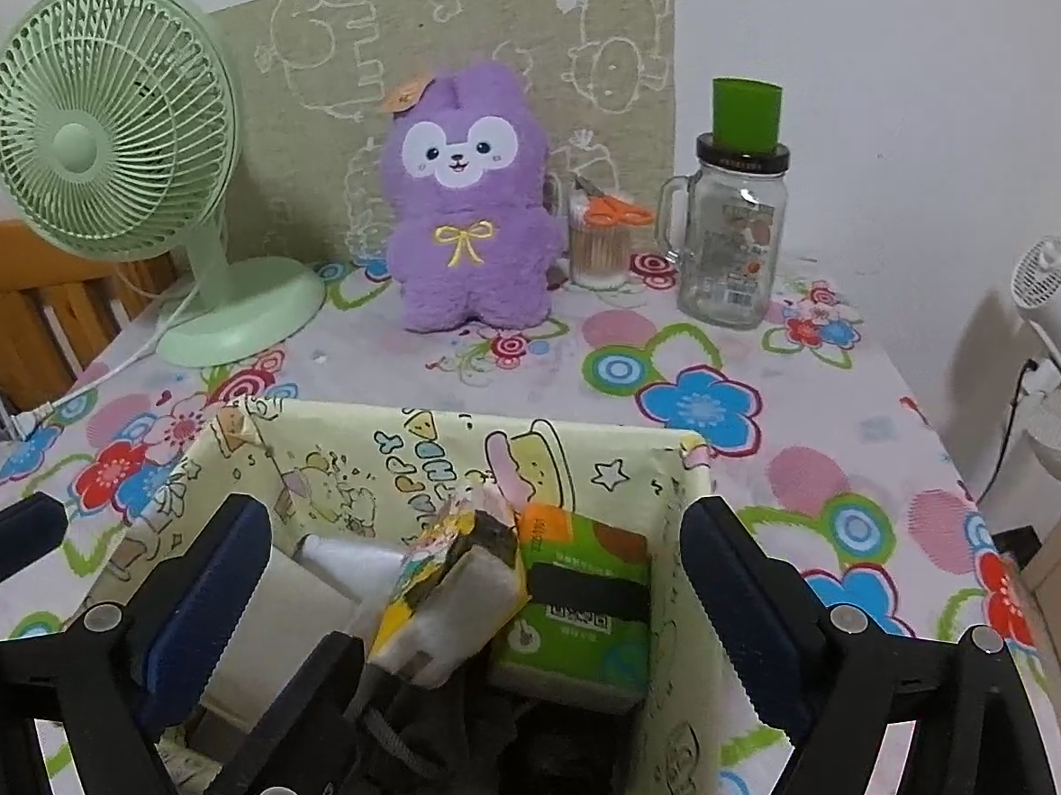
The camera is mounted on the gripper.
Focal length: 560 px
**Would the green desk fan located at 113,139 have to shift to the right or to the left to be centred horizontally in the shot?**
Right

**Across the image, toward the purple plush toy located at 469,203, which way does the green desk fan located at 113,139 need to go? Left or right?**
Right

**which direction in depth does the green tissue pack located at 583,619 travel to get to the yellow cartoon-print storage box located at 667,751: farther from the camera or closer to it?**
Closer

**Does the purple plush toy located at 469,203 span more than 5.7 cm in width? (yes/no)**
Yes

